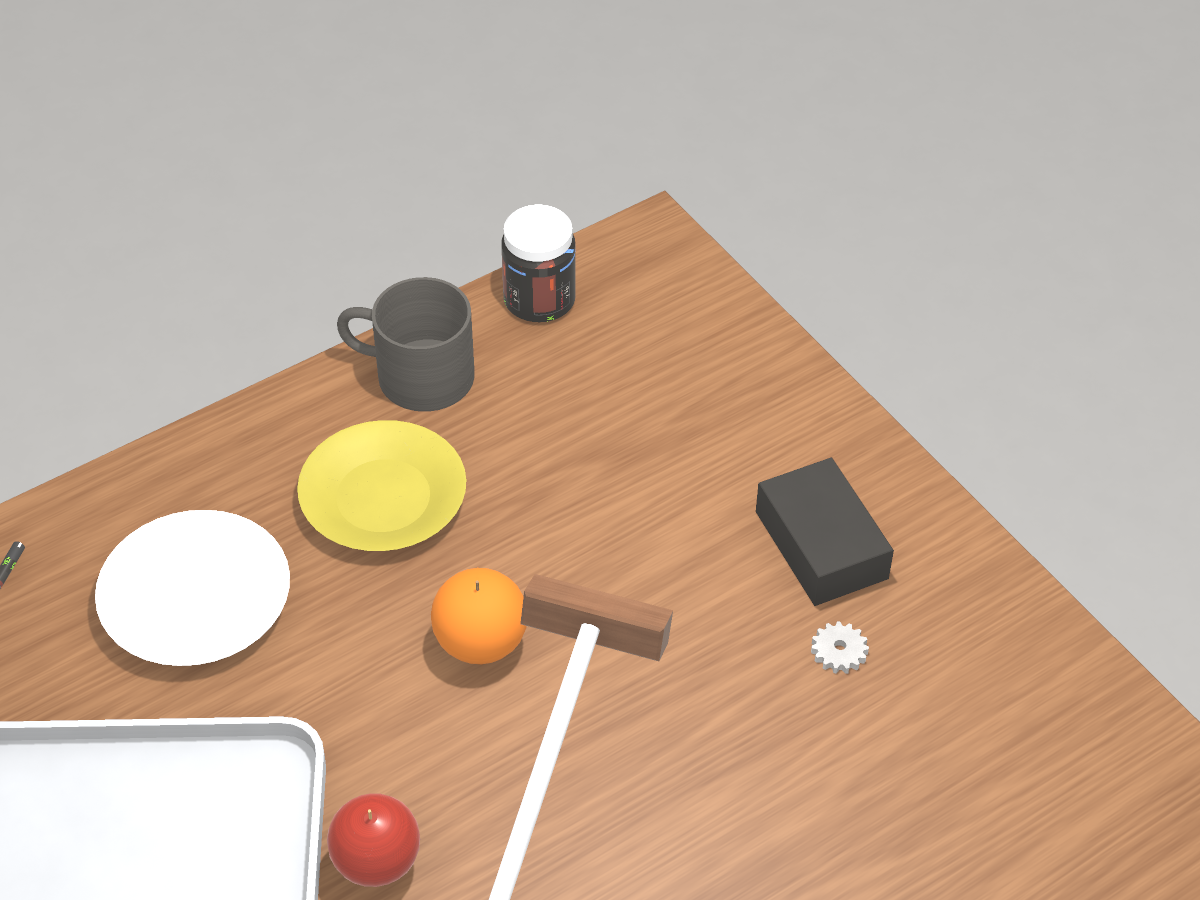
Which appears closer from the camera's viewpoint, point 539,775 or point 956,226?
point 539,775

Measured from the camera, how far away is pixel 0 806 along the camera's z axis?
1.686 metres

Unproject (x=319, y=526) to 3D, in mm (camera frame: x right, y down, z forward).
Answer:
(-235, 64, 1843)

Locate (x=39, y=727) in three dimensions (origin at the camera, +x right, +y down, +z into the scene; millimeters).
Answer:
(-436, 216, 1711)

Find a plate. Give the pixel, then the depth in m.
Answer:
[192, 587], 1.819 m

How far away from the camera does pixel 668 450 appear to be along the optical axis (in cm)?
192.2

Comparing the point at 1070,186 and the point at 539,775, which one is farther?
the point at 1070,186

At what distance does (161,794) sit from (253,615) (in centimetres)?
17.4

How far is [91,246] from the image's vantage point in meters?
3.404

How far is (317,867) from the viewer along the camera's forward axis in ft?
5.382

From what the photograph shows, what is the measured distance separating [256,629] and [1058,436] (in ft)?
5.528

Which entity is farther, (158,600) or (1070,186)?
(1070,186)

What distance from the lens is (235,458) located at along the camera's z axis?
6.278ft

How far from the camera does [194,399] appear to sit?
10.508 feet

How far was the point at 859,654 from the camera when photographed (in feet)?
5.825

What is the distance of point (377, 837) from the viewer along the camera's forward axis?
160.5 cm

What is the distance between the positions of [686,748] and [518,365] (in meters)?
0.429

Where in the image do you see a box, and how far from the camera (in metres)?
[823, 531], 1.814 metres

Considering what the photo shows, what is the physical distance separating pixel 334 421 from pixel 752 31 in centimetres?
199.2
